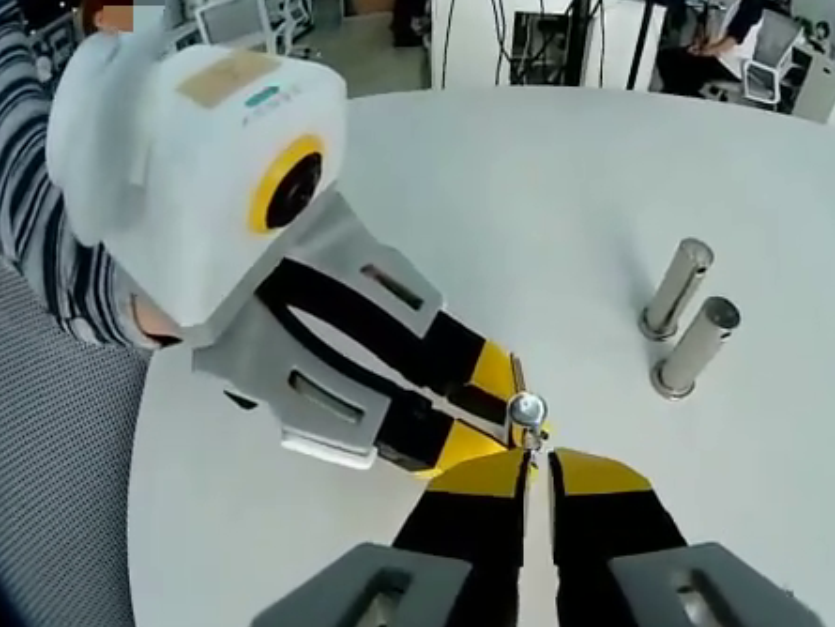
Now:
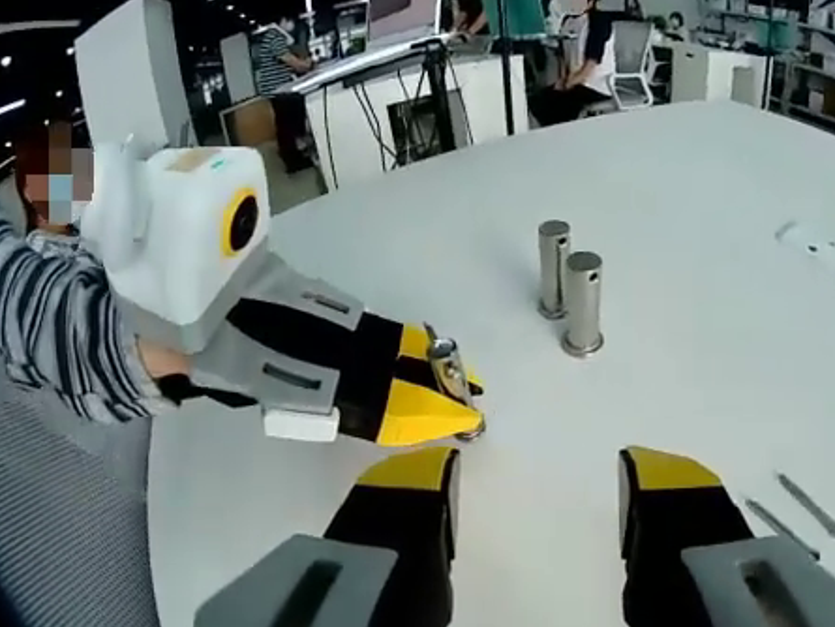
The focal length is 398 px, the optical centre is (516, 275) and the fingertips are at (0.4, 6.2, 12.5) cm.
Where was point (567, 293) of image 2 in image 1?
[684, 327]
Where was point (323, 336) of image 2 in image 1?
[380, 335]
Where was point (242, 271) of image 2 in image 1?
[287, 233]
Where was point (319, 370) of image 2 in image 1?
[365, 393]
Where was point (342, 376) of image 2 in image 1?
[392, 407]
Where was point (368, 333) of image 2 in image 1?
[438, 343]
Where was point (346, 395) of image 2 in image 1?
[392, 436]
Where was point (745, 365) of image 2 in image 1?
[809, 466]
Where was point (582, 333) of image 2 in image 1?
[679, 374]
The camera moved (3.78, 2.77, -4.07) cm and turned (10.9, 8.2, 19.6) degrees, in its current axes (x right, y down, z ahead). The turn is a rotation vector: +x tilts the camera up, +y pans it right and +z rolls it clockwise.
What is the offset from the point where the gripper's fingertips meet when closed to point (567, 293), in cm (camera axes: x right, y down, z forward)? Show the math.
In image 1: (684, 327)
Lens distortion: too large to triangulate
Depth by eye ≈ 22.1 cm
Right of the camera = (x − centre x) × depth / focal length = (567 − 516) × 22.1 / 398 = 2.8 cm
Down from the camera = (y − centre y) × depth / focal length = (293 − 275) × 22.1 / 398 = 1.0 cm
Offset = (right, down, depth) − fingertips = (2.8, 1.0, 22.1) − (0.4, 6.2, 12.5) = (2.4, -5.2, 9.6) cm
Between the fingers? no
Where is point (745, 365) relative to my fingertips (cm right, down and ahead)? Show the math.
In image 1: (809, 466)
Lens distortion: too large to triangulate
Depth by eye ≈ 21.5 cm
Right of the camera ≈ 14.3 cm
Down from the camera ≈ 5.6 cm
Offset = (right, down, depth) − fingertips = (14.3, 5.6, 21.5) − (0.4, 6.2, 12.5) = (13.9, -0.6, 9.0) cm
Between the fingers? no
